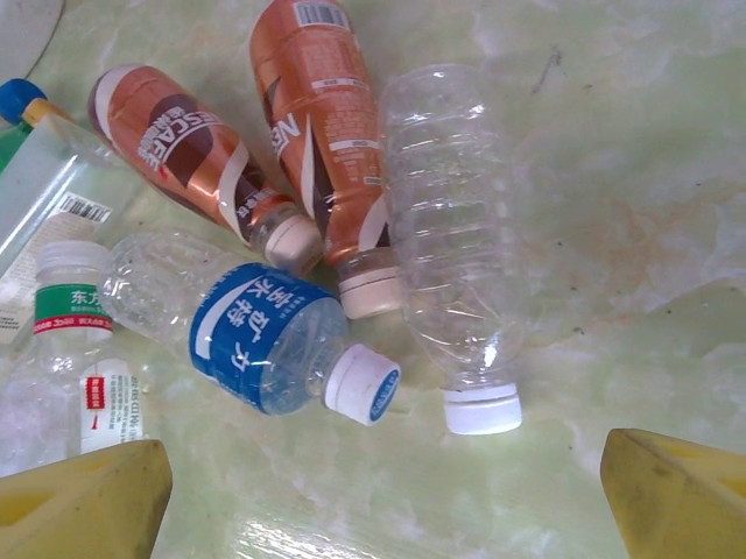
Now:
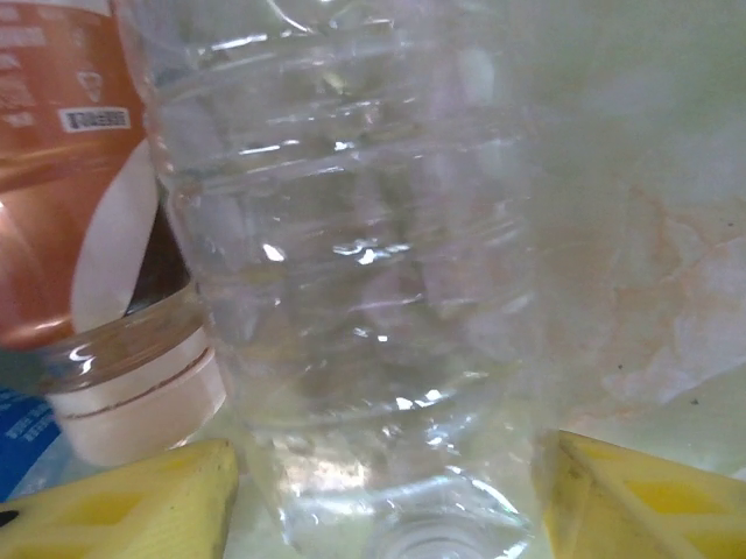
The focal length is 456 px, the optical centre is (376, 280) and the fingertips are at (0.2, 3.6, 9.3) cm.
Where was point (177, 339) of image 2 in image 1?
[389, 264]
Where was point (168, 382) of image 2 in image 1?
[385, 279]
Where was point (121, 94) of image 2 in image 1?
[379, 174]
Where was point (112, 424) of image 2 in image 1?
[364, 291]
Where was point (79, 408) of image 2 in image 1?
[353, 283]
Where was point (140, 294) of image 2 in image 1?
[379, 243]
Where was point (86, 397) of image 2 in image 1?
[357, 279]
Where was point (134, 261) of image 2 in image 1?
[379, 230]
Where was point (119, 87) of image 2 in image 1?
[380, 171]
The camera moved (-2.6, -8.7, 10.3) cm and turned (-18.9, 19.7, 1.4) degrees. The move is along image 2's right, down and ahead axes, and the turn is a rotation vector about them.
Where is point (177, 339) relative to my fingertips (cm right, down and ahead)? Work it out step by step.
Match in image 1: (389, 264)
Lens distortion: small
Without the rotation = (389, 264) rotated by (18.9, -19.7, -1.4) degrees = (218, 101)
Disparity in y = 101 - 339 = -238 px
Pixels from centre = 101 - 280 = -179 px
Depth = (focal length * move down - pixels from centre * move ahead) / disparity = (456 * (-8.7) - (-179) * 10.3) / (-238) = (-3967.2 - (-1843.7)) / (-238) = -2123.5 / (-238) = 8.9 cm
Right of the camera = (x - centre x) * depth / focal length = (177 - 376) * 8.9 / 456 = -3.9 cm
Down from the camera = (y - centre y) * depth / focal length = (339 - 280) * 8.9 / 456 = 1.2 cm
From the fingertips = (right, down, depth) - fingertips = (-3.9, 1.2, 8.9) - (0.2, 3.6, 9.3) = (-4.1, -2.4, -0.4) cm
Would the fingertips close on that exact spot? no
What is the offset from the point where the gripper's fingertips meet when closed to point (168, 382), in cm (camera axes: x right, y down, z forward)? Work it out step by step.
Match in image 1: (385, 279)
Lens distortion: small
Without the rotation = (385, 279) rotated by (18.9, -19.7, -1.4) degrees = (215, 118)
Disparity in y = 118 - 382 = -264 px
Pixels from centre = 118 - 280 = -162 px
Depth = (focal length * move down - pixels from centre * move ahead) / disparity = (456 * (-8.7) - (-162) * 10.3) / (-264) = (-3967.2 - (-1668.6)) / (-264) = -2298.6 / (-264) = 8.7 cm
Right of the camera = (x - centre x) * depth / focal length = (168 - 376) * 8.7 / 456 = -4.0 cm
Down from the camera = (y - centre y) * depth / focal length = (382 - 280) * 8.7 / 456 = 1.9 cm
From the fingertips = (right, down, depth) - fingertips = (-4.0, 1.9, 8.7) - (0.2, 3.6, 9.3) = (-4.2, -1.7, -0.6) cm
Would the fingertips close on that exact spot? no
